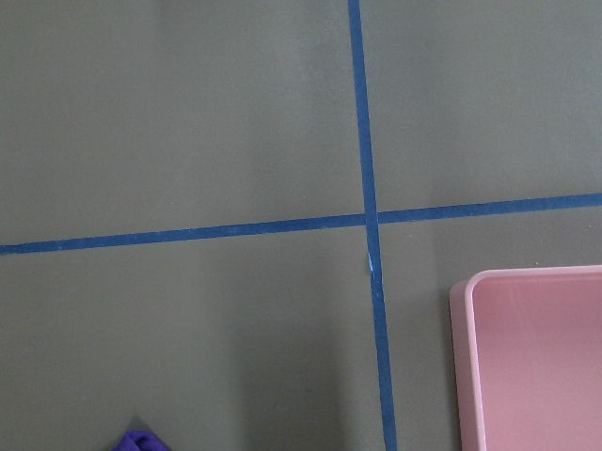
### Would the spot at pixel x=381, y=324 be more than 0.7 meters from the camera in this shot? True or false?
False.

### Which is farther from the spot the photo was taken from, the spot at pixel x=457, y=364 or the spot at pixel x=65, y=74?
The spot at pixel x=65, y=74.

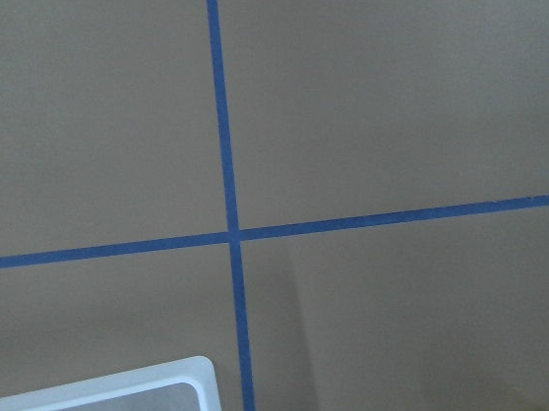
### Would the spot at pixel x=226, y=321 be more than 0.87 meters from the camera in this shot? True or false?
False.

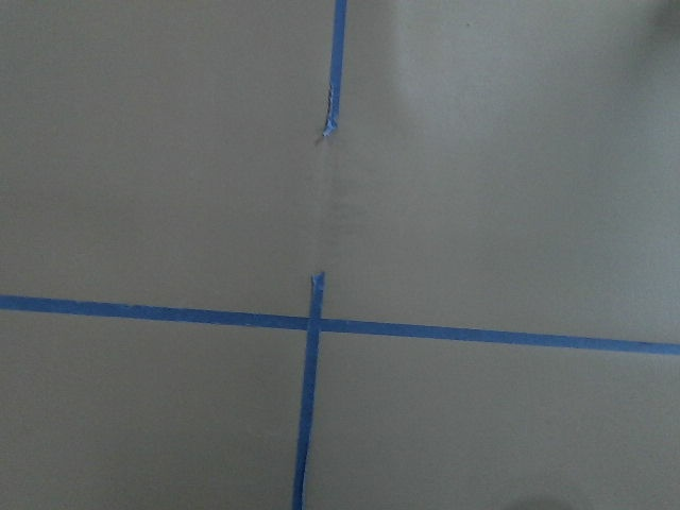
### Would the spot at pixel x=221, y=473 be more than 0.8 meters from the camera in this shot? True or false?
False.

